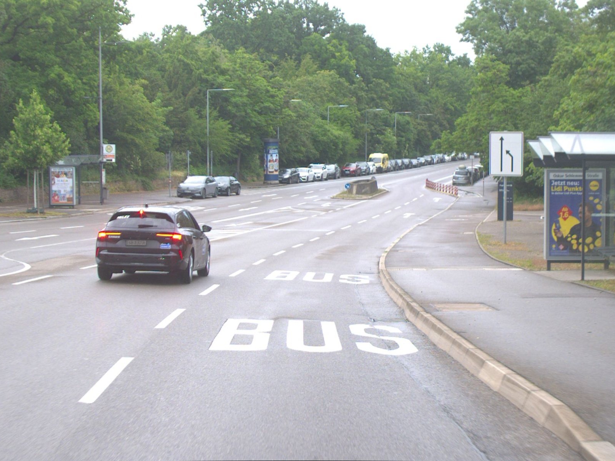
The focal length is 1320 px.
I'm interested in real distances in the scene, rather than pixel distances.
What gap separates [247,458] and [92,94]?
70719mm

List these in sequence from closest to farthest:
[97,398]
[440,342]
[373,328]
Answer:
[97,398], [440,342], [373,328]

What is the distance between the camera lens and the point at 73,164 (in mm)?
70074

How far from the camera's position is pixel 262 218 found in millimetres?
66089

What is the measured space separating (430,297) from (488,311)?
2.59 meters

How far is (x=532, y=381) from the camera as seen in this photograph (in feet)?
33.8

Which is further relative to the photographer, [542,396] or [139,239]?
[139,239]

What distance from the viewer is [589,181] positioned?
29.1 meters

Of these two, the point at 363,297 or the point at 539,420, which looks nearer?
the point at 539,420

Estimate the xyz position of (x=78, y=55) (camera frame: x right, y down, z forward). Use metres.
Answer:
(-13.65, -10.36, 78.22)

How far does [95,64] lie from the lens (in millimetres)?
78027

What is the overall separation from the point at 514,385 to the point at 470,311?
679 centimetres

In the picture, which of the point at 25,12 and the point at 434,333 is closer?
the point at 434,333

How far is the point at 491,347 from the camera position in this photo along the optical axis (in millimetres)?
12930

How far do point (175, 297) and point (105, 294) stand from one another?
3.63 feet

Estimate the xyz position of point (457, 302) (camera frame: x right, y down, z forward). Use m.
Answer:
(2.17, 1.04, 19.05)

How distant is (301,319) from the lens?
687 inches

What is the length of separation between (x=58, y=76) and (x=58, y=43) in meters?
2.01

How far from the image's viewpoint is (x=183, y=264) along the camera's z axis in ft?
77.1

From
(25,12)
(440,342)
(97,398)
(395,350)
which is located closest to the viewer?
(97,398)

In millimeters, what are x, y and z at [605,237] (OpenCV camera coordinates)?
(6597, 148, 29241)

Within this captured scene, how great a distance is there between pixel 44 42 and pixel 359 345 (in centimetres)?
6574

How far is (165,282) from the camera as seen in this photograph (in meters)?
24.1
